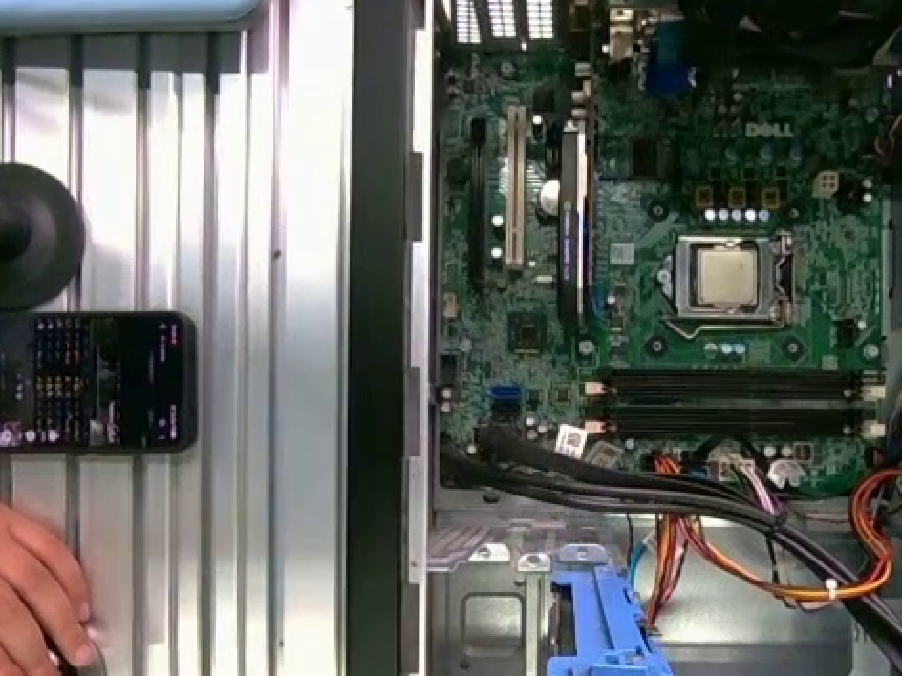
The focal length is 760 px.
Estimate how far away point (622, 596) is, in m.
0.190
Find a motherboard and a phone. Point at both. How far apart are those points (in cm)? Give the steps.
Motherboard: pixel (664, 235), depth ≈ 41.7 cm
Phone: pixel (81, 382), depth ≈ 42.2 cm
Gap in the image plane ≈ 33.7 cm
Depth gap = 42.2 - 41.7 = 0.5 cm
Straight-line distance = sqrt(gap in the image plane^2 + depth gap^2) = sqrt(33.7^2 + 0.5^2) = 33.7 cm
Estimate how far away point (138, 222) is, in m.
0.436
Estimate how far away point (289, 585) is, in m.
0.436
